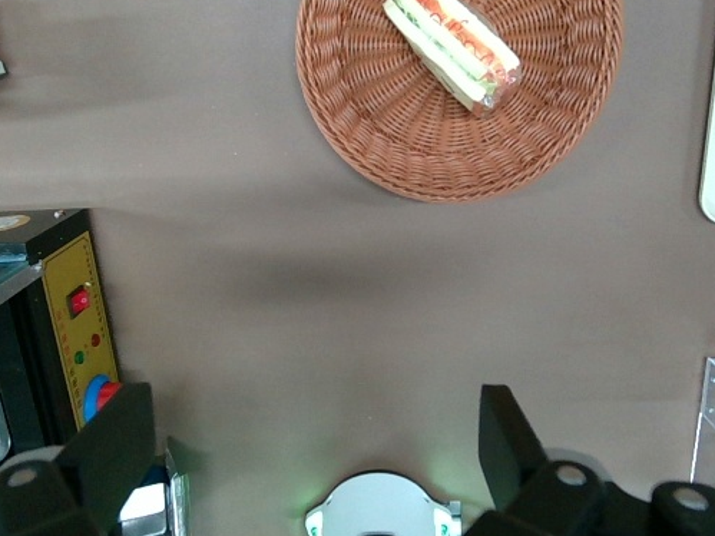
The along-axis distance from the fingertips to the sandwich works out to 32.6 cm.
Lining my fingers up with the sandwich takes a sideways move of 9.0 cm to the right.
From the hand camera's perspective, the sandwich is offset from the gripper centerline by 14.8 cm up.
